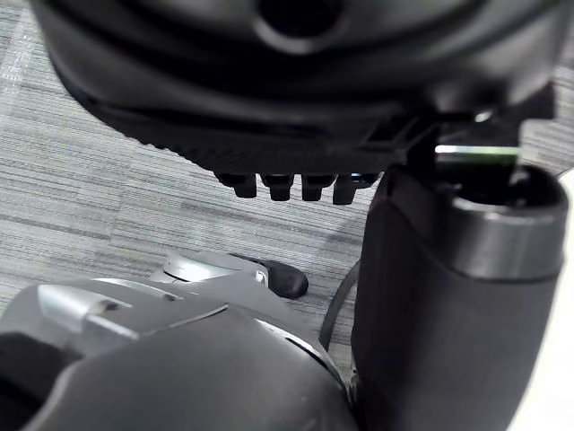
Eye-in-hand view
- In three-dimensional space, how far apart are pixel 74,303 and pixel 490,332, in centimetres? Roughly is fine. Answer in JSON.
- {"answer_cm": 14}
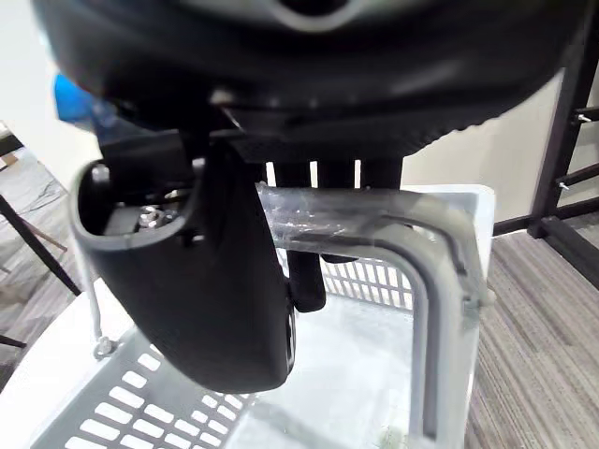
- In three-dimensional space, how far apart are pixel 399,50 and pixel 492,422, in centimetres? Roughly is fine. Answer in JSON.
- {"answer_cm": 78}
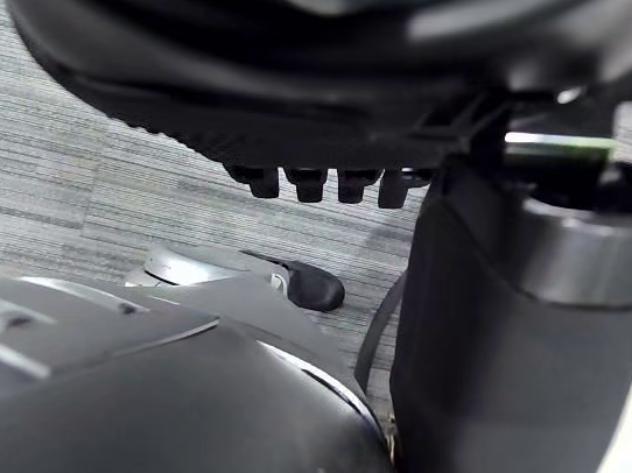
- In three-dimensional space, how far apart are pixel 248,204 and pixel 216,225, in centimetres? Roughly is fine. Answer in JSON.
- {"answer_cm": 7}
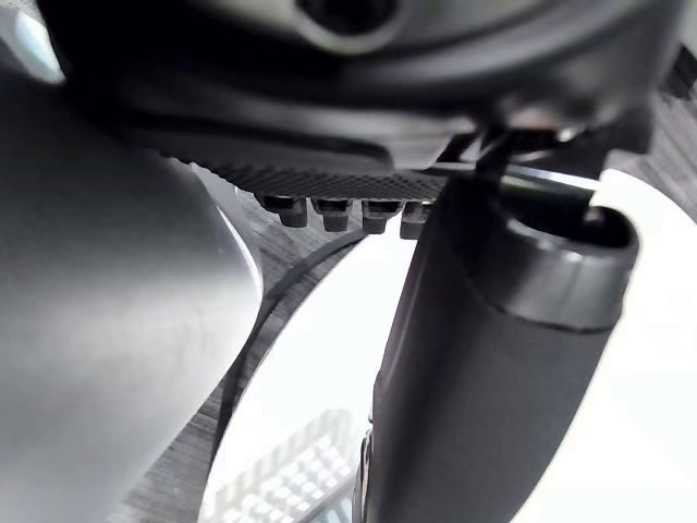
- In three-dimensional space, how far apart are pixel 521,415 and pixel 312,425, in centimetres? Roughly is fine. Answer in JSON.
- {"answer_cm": 26}
